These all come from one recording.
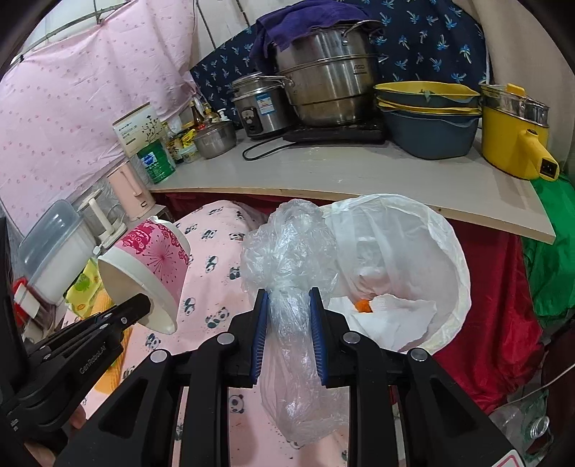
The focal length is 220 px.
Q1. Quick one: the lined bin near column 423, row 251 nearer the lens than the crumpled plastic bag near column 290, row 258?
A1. no

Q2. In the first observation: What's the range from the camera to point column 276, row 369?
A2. Maybe 11.1 cm.

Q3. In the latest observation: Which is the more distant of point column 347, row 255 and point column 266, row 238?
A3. That's point column 347, row 255.

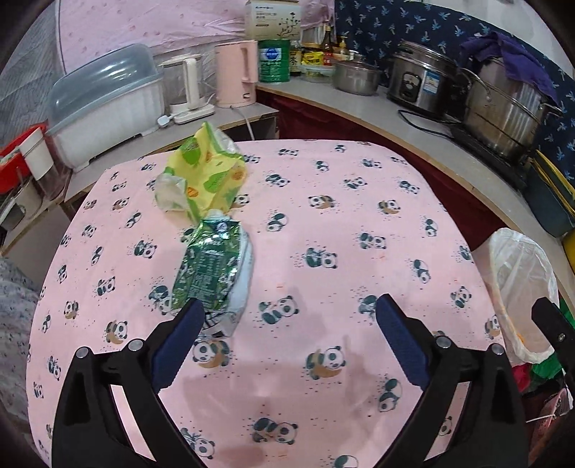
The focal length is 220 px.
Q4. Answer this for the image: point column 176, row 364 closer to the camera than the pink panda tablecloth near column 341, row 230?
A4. yes

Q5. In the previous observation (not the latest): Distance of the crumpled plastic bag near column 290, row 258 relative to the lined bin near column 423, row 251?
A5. That's roughly 24.6 cm.

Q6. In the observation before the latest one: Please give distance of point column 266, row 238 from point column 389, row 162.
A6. They're about 36.1 cm apart.

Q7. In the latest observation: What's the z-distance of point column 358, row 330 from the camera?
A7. The depth is 18.6 cm.

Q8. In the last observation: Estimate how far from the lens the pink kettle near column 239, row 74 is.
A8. The depth is 57.0 cm.

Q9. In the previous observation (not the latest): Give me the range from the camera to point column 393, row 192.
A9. Around 30.8 cm.

